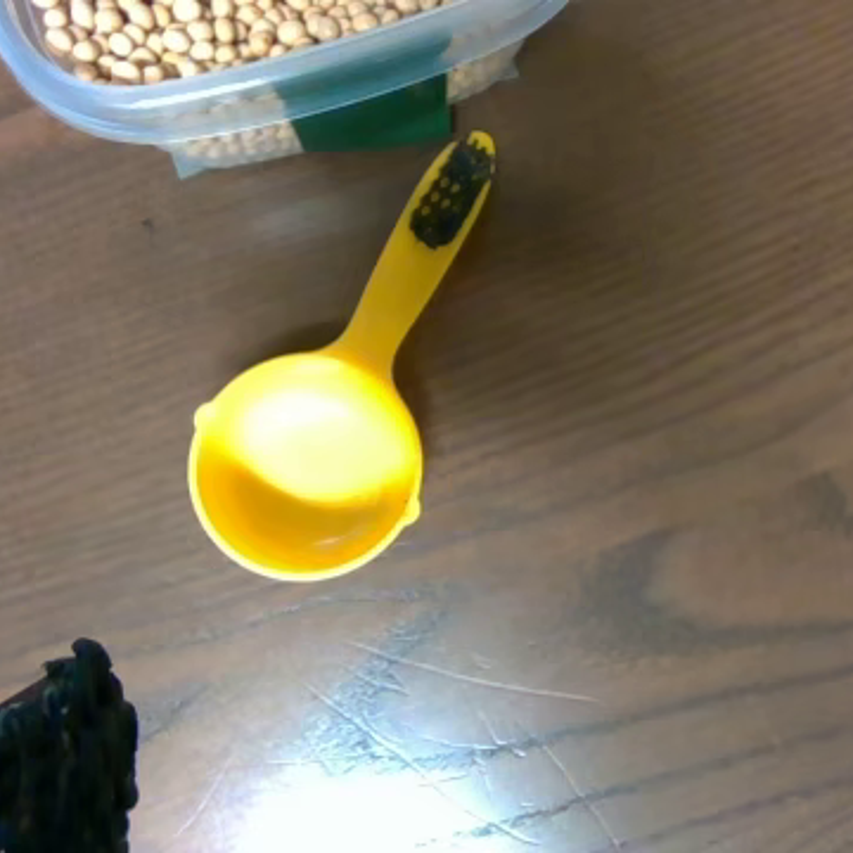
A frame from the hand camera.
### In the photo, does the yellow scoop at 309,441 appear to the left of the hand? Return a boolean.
true

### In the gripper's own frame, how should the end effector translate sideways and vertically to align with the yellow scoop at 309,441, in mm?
left 52 mm and down 28 mm

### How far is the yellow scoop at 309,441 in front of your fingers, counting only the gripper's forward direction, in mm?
131 mm

